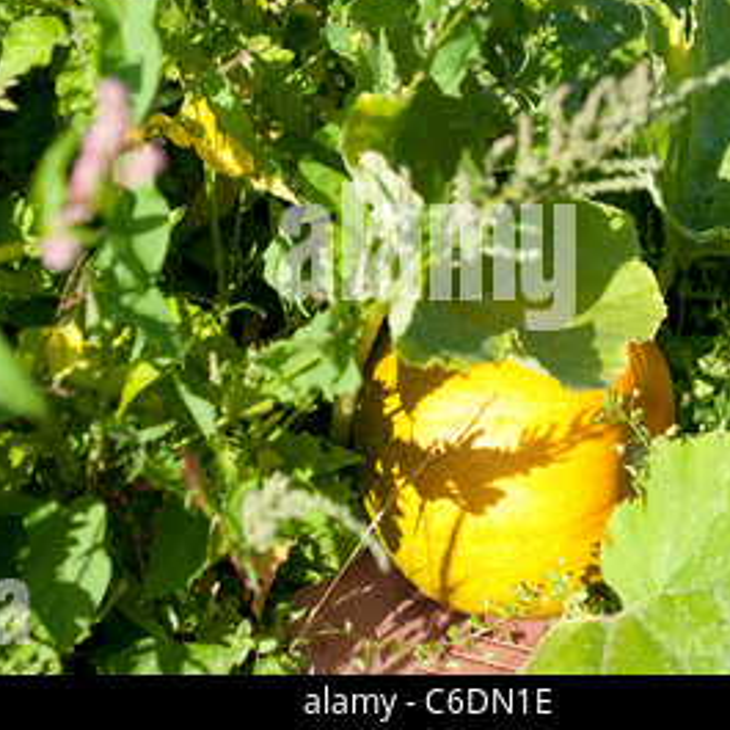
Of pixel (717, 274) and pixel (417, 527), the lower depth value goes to pixel (417, 527).
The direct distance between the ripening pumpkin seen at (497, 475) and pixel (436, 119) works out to 0.9ft.
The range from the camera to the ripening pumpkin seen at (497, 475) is 4.7ft.
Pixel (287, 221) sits 4.8ft from the camera.
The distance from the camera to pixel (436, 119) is 4.8ft.
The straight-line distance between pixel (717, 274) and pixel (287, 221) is 1.4ft.
